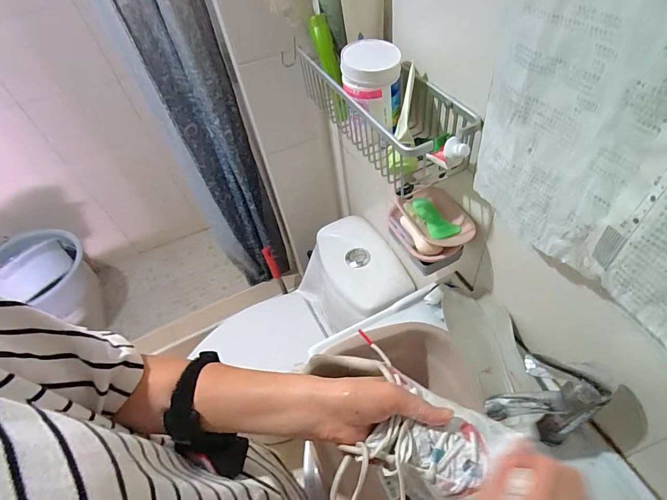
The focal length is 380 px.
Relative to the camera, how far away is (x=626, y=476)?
473 millimetres

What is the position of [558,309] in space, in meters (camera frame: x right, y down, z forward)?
(0.361, 0.095, 0.568)

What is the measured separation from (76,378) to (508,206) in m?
0.47

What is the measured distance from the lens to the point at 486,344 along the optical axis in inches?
23.61

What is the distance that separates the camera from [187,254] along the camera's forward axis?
2095mm

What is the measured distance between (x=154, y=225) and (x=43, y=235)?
1.735ft

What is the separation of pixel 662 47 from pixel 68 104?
1.89 m

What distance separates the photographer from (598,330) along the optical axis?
53.4cm

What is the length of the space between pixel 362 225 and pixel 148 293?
1.49 m

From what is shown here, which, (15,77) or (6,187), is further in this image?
(6,187)

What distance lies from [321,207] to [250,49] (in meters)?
0.51

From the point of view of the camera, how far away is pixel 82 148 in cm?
172.2

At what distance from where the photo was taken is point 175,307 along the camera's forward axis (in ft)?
6.47

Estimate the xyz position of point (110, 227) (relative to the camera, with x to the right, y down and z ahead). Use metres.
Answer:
(-1.102, -0.113, 1.985)

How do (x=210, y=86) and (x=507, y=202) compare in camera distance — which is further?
(x=210, y=86)

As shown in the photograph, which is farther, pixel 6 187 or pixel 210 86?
pixel 6 187

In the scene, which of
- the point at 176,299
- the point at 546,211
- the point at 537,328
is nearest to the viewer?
the point at 546,211

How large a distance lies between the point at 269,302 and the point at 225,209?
1.128 ft

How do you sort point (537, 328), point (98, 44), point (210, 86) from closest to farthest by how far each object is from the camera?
point (537, 328) → point (210, 86) → point (98, 44)

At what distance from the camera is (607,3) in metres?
0.26

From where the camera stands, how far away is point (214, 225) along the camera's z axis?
1396 mm

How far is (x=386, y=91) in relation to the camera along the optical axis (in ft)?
1.86

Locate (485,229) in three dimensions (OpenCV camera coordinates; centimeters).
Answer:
(24.6, -3.3, 58.5)
